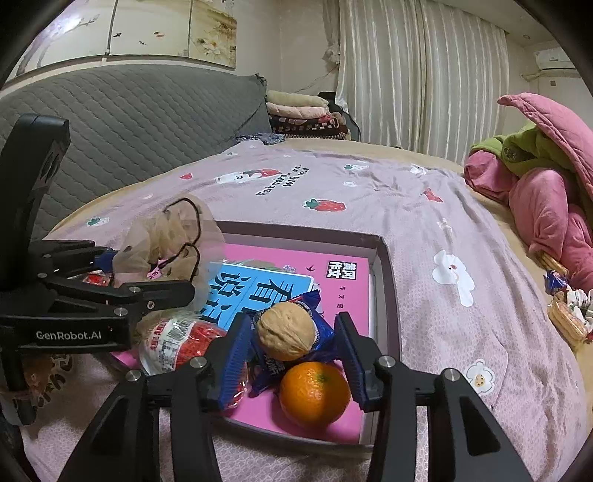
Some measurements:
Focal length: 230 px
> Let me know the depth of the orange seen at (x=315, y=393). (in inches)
3.9 in
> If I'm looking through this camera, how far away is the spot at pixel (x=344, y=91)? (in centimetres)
200.1 cm
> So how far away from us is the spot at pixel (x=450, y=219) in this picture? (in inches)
14.3 in
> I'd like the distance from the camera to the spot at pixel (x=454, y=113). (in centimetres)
167.9 cm
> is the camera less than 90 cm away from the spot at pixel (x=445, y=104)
No
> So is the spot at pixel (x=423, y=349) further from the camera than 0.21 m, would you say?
No
